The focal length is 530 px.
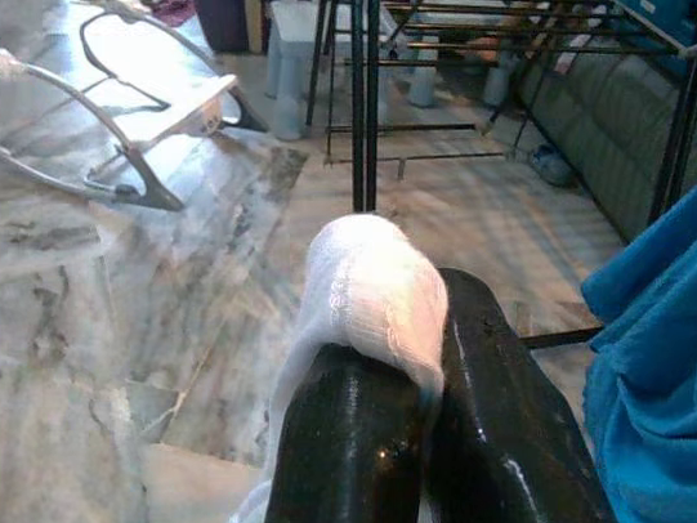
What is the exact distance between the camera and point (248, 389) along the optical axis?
91.8cm

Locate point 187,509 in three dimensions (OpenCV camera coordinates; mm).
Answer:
(-237, 367, 781)

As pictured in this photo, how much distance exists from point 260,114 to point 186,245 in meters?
0.533

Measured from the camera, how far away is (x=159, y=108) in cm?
147.4

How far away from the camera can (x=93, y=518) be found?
0.766 meters

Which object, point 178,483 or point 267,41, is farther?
point 267,41

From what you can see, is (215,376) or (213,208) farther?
(213,208)

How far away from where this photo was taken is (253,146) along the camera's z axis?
1.405 meters

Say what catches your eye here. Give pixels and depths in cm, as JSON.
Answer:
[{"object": "white cloth", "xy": [374, 290], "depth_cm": 6.4}]

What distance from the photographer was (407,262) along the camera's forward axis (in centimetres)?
7.0

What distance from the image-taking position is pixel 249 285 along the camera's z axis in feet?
3.542

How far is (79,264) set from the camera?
108.2 centimetres

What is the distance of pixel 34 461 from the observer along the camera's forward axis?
81.5cm

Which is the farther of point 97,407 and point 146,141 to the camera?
point 146,141

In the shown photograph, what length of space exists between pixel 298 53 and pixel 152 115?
0.459m

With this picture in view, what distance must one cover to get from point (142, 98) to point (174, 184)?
394 mm

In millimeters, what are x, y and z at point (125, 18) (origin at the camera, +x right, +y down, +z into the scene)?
(-539, -589, 1289)

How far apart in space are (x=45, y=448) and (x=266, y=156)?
0.828 metres
